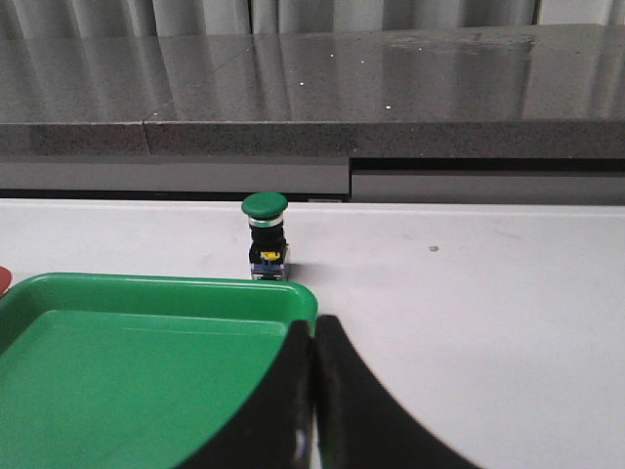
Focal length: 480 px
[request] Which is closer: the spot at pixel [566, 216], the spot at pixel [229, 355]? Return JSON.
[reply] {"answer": "spot at pixel [229, 355]"}
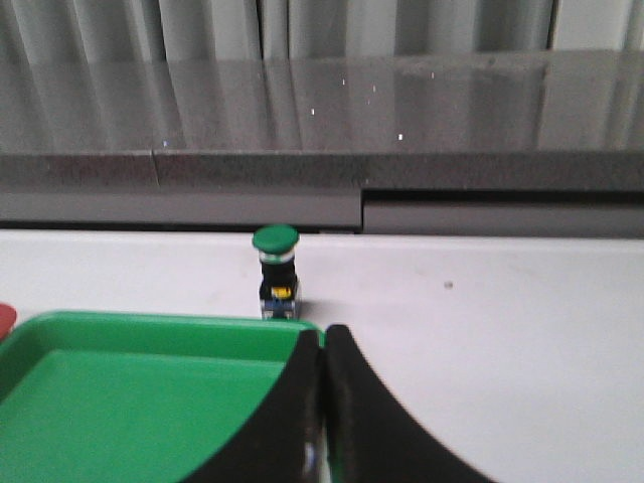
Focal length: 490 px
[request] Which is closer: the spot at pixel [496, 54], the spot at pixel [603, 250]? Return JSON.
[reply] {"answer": "spot at pixel [603, 250]"}
